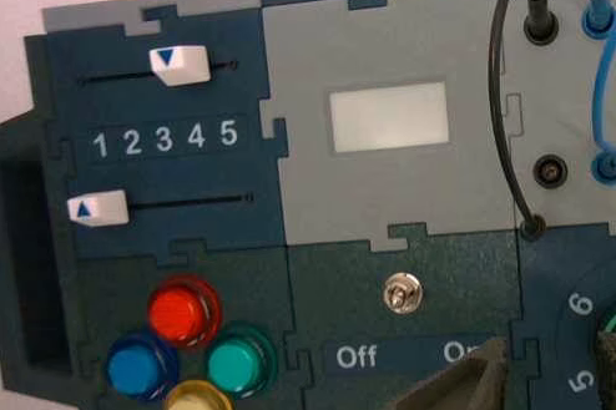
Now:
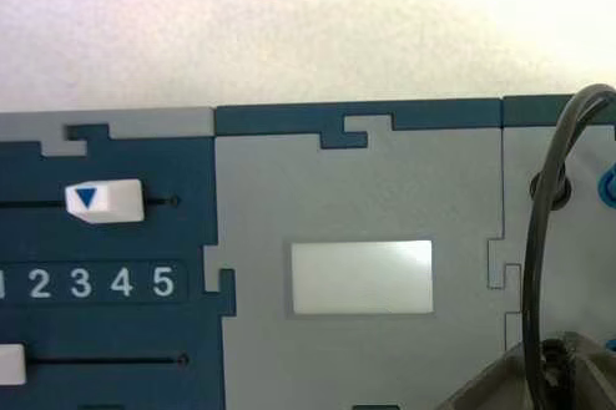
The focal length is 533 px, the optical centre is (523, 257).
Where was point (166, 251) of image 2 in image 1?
[229, 106]
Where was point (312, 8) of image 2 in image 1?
out of view
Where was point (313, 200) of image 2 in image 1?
[345, 54]
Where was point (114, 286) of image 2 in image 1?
[190, 139]
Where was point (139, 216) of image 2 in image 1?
[206, 76]
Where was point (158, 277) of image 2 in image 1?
[225, 129]
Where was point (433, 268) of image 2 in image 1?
[447, 105]
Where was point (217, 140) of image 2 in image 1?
[264, 10]
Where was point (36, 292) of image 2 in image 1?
[130, 149]
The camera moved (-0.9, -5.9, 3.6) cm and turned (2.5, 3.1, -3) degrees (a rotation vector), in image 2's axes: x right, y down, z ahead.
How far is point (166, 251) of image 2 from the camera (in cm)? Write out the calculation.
In image 1: (229, 106)
Lens distortion: small
Corrected for the turn = (229, 106) rotated by (-2.5, -3.1, 3) degrees = (202, 110)
Shift in y = 110 - 251 = -141 px
Pixels from centre = 110 - 257 = -147 px
Depth = (focal length * move down - pixels from centre * move ahead) / shift = (533 * (-5.9) - (-147) * 3.6) / (-141) = (-3144.7 - (-529.2)) / (-141) = -2615.5 / (-141) = 18.5 cm
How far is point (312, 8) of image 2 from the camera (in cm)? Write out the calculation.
In image 1: out of view, so can't triangulate
Depth ≈ 26.7 cm
